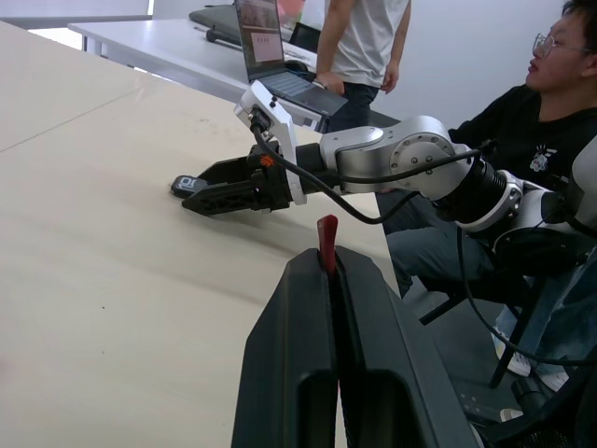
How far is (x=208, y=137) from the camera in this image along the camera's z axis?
50.8cm

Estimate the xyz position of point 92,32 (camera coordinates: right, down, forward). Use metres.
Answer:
(-0.514, -0.517, 0.975)

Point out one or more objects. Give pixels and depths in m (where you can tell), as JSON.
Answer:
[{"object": "dark red strap", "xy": [326, 245], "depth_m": 0.084}, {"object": "laptop", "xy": [279, 56]}]

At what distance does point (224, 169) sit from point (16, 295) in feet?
0.658

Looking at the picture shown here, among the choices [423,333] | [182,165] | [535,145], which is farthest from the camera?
[535,145]

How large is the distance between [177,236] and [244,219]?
74 mm

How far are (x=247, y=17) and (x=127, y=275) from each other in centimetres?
95.9

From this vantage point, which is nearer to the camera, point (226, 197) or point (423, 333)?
point (423, 333)

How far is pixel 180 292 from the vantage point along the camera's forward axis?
0.852 feet

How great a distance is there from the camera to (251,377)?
0.061m

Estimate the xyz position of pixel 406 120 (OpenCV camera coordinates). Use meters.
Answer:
(0.110, -0.095, 0.329)

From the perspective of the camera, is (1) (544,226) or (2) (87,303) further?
(1) (544,226)

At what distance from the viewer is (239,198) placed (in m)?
0.339

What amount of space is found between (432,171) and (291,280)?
0.282 meters

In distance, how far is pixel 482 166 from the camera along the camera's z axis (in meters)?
0.322

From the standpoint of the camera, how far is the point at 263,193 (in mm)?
338

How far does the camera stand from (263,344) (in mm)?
64

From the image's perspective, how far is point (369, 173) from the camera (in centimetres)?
32.8
